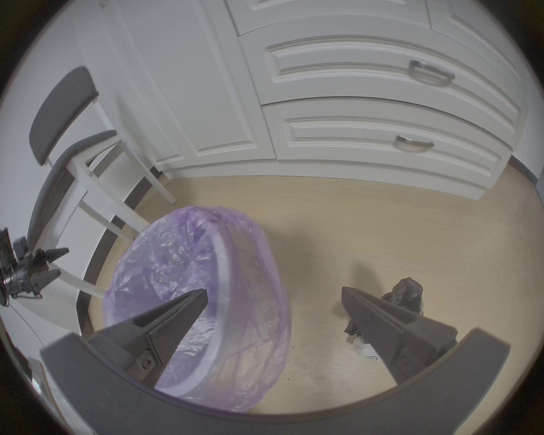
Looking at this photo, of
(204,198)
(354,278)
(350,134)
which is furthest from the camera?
(204,198)

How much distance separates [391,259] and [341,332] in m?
0.201

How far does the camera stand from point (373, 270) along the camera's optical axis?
28.3cm

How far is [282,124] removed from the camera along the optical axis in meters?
0.359

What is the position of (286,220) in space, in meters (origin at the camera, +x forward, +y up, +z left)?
(0.426, -0.008, -0.043)

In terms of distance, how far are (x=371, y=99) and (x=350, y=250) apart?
0.351 m

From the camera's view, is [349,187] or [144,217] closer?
[349,187]

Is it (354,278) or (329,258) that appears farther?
(329,258)

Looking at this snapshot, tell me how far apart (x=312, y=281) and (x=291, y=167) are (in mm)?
368

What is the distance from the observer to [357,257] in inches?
12.24

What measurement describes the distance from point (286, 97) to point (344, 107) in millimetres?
137

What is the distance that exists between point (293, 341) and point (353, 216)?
13.35 inches

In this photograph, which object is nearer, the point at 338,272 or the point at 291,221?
the point at 338,272

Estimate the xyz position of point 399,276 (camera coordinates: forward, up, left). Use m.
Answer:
(0.255, -0.133, -0.289)

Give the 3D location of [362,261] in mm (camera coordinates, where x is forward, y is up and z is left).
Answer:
(302, -102, -211)

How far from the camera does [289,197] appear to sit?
0.474 meters

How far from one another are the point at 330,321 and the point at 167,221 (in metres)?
0.349

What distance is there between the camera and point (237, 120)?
15.09 inches

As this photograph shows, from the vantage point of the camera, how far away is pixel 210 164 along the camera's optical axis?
605mm

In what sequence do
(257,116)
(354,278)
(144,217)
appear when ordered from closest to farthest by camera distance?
1. (354,278)
2. (257,116)
3. (144,217)

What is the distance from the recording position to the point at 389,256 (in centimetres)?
28.8

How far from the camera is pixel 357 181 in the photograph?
17.26 inches

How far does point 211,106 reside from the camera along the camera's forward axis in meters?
0.357
